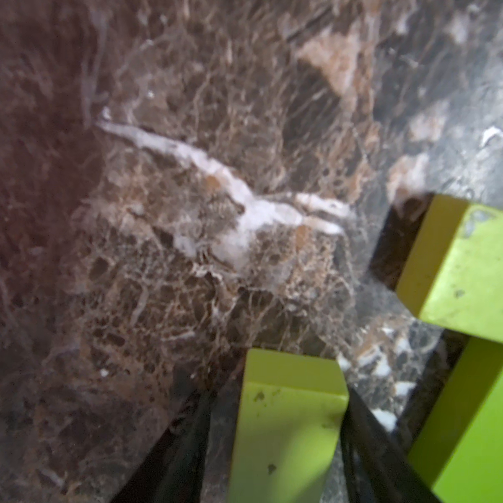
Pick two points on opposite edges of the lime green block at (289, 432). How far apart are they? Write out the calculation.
True size ≈ 3.0 cm
Opposite edges: (236, 424), (337, 440)
Apparent size = √((337 − 236)² + (440 − 424)²) = 102 px
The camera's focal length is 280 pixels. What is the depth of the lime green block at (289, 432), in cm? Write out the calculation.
Depth = focal length × true size / apparent size = 280 × 3.0 / 102 = 8.2 cm
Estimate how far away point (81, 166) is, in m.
0.076
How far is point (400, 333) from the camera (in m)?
0.089
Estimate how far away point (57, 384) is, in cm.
9.6
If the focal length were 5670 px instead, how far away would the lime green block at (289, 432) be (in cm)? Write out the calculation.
Depth = focal length × true size / apparent size = 5670 × 3.0 / 102 = 166.8 cm
